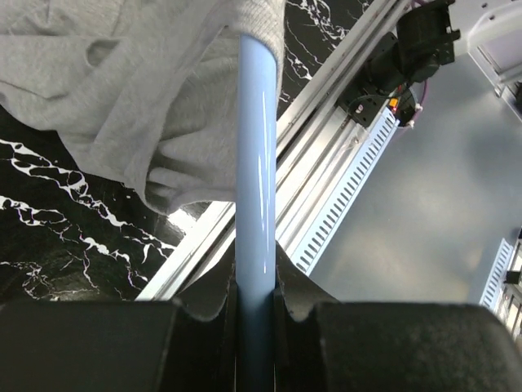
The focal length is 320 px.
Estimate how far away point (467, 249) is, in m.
0.594
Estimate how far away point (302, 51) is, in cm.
50.1
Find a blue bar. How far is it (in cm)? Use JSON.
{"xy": [258, 69], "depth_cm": 9.5}
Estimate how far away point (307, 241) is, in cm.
45.8
